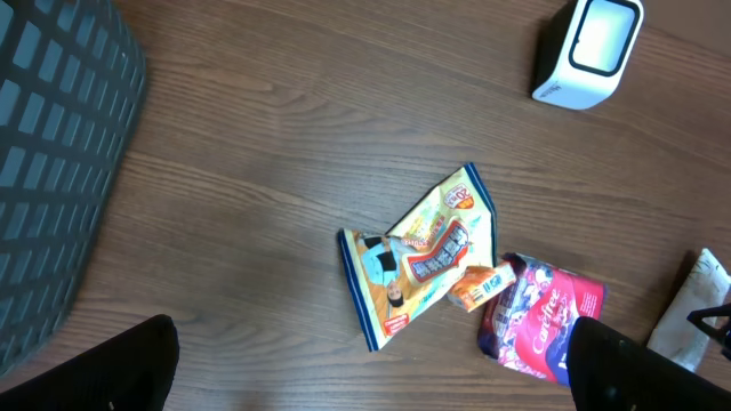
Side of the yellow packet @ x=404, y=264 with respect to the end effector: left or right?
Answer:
The answer is right.
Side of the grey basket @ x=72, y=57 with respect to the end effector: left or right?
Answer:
The answer is left.
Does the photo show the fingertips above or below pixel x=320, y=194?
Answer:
In the photo, the fingertips are below pixel x=320, y=194.
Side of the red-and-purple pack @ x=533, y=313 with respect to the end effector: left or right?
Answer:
The answer is right.
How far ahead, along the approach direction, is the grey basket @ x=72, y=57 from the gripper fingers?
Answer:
That'd be 0.222 meters.
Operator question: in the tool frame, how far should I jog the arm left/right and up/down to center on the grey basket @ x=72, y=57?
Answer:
The in-plane displacement from the gripper axis to the grey basket @ x=72, y=57 amounts to 0.219 meters left and 0.052 meters up.
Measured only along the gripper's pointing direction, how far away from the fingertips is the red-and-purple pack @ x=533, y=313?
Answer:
That'd be 0.266 meters.
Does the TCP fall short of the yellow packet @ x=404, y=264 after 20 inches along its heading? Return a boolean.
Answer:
false
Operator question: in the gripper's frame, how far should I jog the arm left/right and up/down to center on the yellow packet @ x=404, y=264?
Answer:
Move the gripper 0.042 meters right and 0.171 meters down.
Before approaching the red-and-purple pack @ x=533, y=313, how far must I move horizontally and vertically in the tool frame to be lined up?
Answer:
Shift 0.197 meters right and 0.233 meters down.
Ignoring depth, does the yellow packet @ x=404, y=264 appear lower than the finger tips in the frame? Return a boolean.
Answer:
False.
